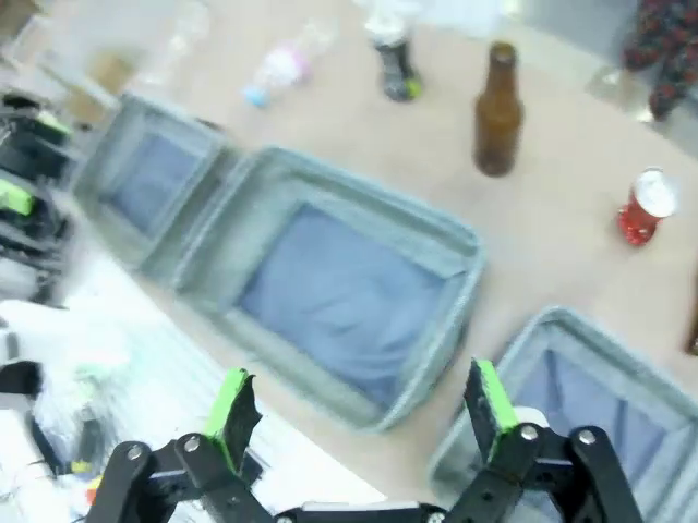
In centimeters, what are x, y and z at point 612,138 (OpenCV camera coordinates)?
(34.8, -17.5, 42.4)

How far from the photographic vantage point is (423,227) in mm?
409

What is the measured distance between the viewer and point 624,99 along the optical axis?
1.235 meters

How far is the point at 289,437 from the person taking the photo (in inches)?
23.33

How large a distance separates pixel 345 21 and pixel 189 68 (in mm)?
304

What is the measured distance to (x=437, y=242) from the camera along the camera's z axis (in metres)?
0.426

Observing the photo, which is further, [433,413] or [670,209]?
[433,413]

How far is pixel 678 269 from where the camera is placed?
1.202ft

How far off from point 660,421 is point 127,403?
88.9 cm

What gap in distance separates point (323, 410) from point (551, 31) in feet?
6.073

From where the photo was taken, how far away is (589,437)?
0.275 feet

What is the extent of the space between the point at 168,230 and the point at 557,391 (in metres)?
0.506

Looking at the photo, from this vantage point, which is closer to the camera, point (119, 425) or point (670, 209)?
point (670, 209)

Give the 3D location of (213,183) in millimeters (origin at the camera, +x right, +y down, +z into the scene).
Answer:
(-186, -118, 507)

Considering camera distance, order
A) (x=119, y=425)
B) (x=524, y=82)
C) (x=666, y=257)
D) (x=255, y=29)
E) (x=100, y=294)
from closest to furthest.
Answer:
(x=666, y=257) → (x=524, y=82) → (x=255, y=29) → (x=119, y=425) → (x=100, y=294)

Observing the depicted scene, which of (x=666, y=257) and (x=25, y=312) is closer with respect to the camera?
(x=666, y=257)

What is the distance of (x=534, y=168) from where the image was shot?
44.4 centimetres

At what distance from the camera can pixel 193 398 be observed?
0.651m

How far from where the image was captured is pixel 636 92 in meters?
1.227

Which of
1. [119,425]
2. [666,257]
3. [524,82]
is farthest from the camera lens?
[119,425]

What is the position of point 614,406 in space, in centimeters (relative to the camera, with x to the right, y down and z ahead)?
(29.3, 15.1, 35.2)

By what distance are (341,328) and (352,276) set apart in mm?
63

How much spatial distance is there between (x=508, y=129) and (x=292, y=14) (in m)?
0.479
